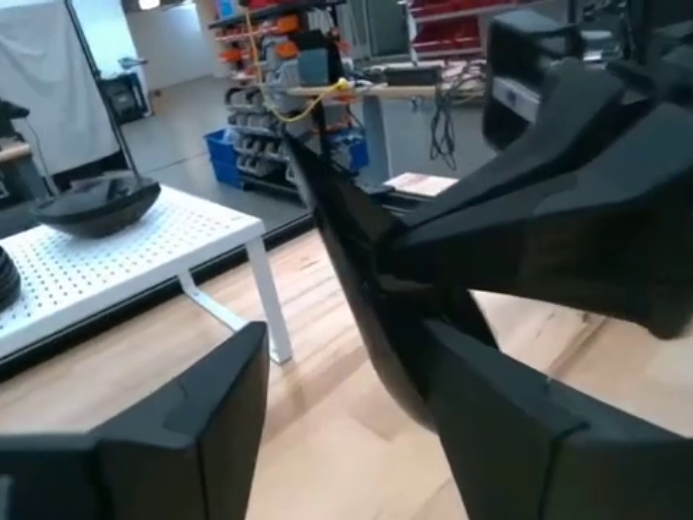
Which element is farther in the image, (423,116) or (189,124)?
(189,124)

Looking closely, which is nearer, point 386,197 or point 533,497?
point 533,497

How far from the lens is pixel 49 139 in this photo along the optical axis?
3.703 metres

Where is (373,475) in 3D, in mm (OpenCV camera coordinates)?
(17, 140, 303)

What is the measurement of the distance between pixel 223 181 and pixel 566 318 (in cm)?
355.8

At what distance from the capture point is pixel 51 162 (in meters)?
3.747

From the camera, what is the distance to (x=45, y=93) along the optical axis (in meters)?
3.594

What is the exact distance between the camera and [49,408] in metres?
0.403

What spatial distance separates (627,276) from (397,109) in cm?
246.9

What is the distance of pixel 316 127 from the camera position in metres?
2.961

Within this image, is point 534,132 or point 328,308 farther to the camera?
point 328,308

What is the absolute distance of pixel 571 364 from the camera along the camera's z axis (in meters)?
0.372

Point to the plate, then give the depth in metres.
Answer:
[344, 260], 0.114 metres

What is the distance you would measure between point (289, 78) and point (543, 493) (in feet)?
9.252

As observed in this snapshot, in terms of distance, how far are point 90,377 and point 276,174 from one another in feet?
9.425

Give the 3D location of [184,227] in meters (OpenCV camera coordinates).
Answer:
(-0.133, -0.027, 0.371)

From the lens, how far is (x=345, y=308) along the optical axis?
48.5cm

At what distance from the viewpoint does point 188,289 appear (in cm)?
55.3
